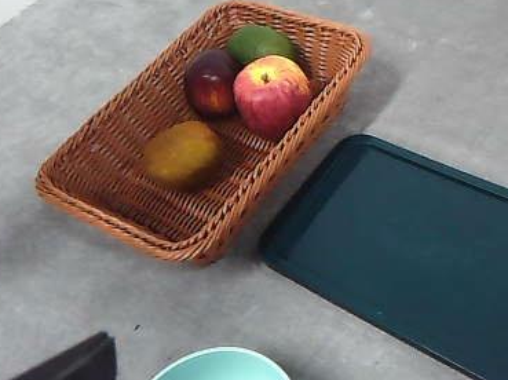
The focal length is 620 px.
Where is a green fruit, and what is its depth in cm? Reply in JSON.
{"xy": [254, 41], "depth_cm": 60.4}
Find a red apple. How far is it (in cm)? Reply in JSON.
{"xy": [271, 90], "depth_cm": 54.8}
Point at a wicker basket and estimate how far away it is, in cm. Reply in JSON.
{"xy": [94, 176], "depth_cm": 57.5}
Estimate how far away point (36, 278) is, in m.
0.548
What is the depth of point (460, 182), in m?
0.543
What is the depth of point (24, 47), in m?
0.767
